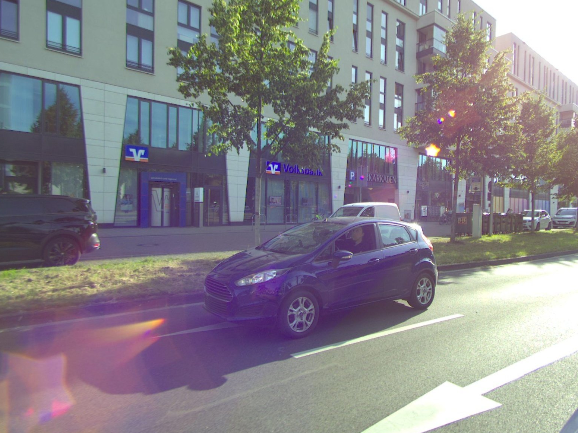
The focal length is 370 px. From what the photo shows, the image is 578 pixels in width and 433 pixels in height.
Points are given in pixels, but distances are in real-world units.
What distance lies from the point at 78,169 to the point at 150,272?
13953 millimetres

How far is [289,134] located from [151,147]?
13.9m

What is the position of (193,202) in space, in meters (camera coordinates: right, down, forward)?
(-5.76, -0.79, 22.56)

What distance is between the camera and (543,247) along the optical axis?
1456 centimetres

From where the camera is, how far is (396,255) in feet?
18.2

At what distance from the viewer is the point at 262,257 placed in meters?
5.03

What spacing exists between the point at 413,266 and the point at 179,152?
18728 millimetres

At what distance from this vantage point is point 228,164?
77.8 feet

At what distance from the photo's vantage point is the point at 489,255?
11.7 meters

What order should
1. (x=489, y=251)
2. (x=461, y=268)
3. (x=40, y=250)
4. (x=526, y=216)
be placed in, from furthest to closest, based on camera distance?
(x=526, y=216)
(x=489, y=251)
(x=461, y=268)
(x=40, y=250)

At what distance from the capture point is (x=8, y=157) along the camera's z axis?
1713cm

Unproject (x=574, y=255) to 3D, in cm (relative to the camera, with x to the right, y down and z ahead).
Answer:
(1069, 142, 1346)

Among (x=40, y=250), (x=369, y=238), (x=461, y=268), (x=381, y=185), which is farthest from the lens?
(x=381, y=185)

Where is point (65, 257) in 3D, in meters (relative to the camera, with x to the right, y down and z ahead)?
(-5.09, 0.90, 8.67)

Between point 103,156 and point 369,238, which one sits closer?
point 369,238

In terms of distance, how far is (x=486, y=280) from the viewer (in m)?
8.40

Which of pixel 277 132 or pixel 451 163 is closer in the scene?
pixel 277 132

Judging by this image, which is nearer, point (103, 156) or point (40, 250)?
point (40, 250)

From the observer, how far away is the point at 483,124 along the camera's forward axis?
1451 centimetres

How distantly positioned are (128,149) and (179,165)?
9.45 feet

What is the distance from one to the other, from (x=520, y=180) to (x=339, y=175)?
42.2 feet

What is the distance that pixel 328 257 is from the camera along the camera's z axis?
4850 mm

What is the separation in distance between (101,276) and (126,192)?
1418 centimetres
